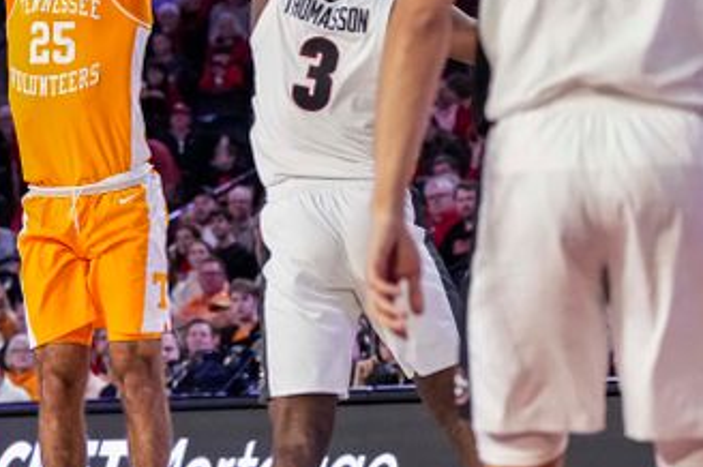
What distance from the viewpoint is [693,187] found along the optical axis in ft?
14.8

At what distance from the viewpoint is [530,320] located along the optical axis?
454 centimetres

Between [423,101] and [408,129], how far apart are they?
61mm

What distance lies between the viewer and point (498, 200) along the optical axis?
460cm

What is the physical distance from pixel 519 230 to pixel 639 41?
40cm

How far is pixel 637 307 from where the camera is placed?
14.9 ft

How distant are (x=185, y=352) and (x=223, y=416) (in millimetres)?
2368

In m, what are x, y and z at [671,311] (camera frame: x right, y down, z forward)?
(0.57, 0.14, 4.51)

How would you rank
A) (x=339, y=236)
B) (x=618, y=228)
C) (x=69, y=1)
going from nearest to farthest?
(x=618, y=228), (x=339, y=236), (x=69, y=1)

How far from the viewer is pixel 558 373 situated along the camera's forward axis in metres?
4.55

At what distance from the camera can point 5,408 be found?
13841 millimetres

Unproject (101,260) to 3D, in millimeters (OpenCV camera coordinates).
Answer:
(-878, 95, 8813)

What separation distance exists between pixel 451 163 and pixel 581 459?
5.49 metres

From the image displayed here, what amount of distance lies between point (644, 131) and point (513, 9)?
33 cm

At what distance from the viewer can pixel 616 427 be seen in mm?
11548

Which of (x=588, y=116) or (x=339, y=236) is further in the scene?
(x=339, y=236)

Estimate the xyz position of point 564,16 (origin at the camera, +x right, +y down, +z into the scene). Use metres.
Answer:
(0.39, -0.39, 4.56)

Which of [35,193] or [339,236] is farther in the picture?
[35,193]

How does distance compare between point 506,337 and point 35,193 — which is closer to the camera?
point 506,337

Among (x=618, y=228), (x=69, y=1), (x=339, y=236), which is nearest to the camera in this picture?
(x=618, y=228)

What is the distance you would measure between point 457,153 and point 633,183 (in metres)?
12.8

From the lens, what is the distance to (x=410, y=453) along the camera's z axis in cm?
1224

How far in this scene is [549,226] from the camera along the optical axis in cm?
451
